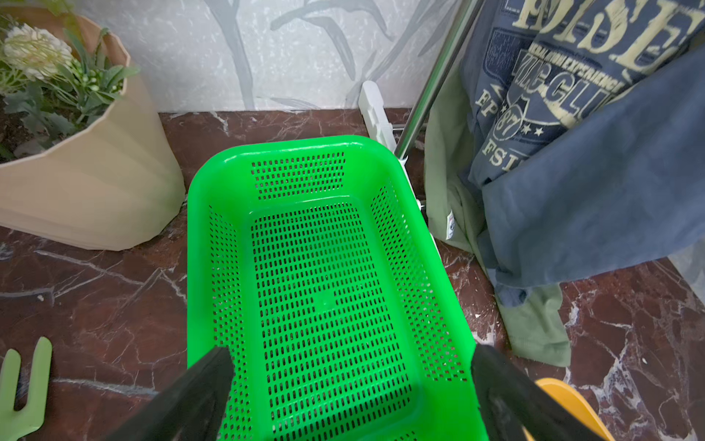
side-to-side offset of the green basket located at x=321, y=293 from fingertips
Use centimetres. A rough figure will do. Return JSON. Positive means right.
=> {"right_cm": -4}
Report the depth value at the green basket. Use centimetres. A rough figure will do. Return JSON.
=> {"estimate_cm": 34}
